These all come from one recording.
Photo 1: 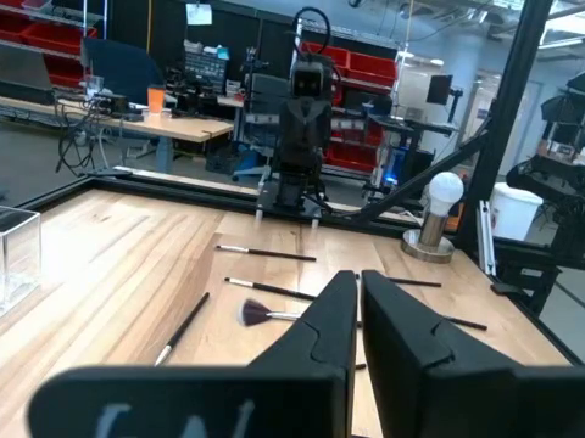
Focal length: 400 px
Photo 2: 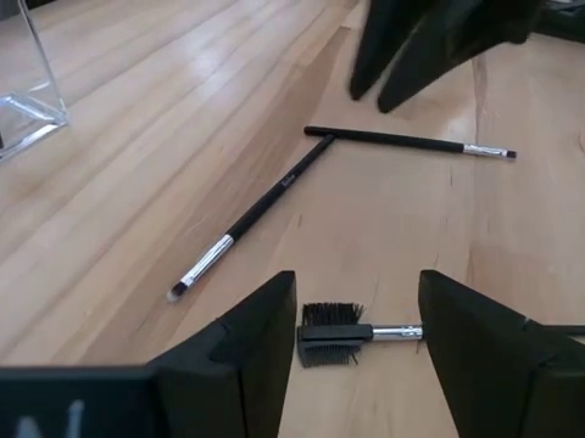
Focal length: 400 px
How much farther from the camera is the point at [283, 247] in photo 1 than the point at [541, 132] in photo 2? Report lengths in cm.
35.6 cm
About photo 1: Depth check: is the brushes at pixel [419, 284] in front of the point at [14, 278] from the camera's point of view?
No
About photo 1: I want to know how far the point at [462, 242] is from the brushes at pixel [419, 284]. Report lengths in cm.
About 23.5 cm
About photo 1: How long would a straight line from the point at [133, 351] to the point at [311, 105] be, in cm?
About 39.3 cm
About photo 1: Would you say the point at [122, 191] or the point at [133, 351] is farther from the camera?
The point at [122, 191]
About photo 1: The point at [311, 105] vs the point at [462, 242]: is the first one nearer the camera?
Yes
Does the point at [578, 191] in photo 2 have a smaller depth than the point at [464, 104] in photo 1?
Yes
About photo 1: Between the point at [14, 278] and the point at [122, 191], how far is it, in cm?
About 37.9 cm
